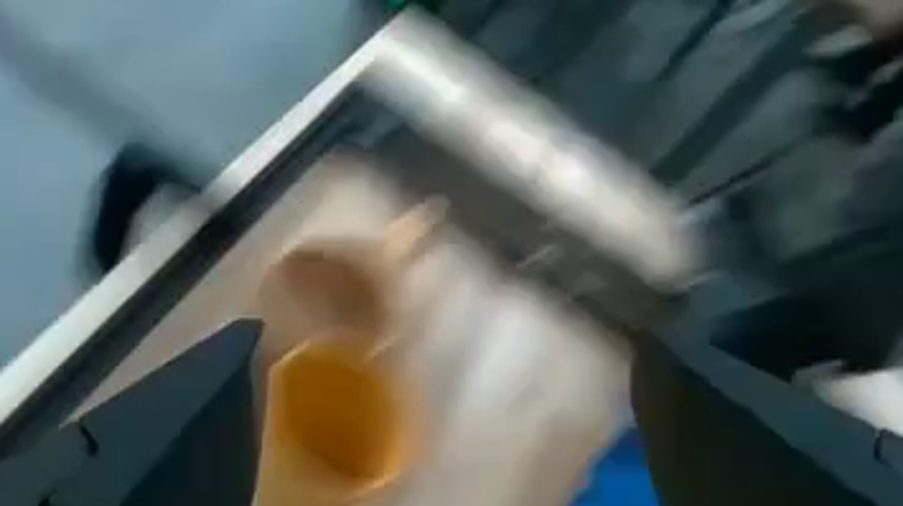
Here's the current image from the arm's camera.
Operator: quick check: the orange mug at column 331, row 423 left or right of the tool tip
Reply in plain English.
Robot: It's left for the orange mug at column 331, row 423.
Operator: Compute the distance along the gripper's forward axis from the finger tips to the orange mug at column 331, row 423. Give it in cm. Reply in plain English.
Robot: 25.8 cm more.
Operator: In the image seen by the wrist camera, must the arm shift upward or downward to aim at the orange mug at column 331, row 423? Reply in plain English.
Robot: It's down.
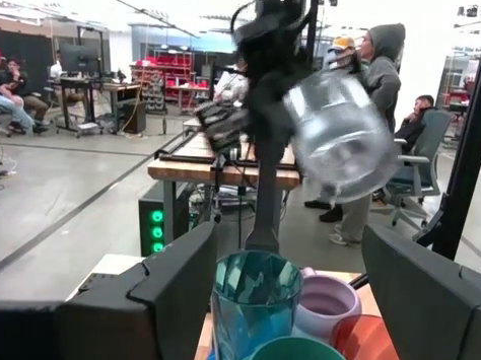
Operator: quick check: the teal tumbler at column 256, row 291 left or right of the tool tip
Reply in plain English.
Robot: It's left for the teal tumbler at column 256, row 291.
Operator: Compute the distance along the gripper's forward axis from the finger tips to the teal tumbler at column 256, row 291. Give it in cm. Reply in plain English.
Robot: 19.7 cm more.
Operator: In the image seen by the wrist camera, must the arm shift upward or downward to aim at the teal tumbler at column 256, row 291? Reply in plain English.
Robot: It's down.
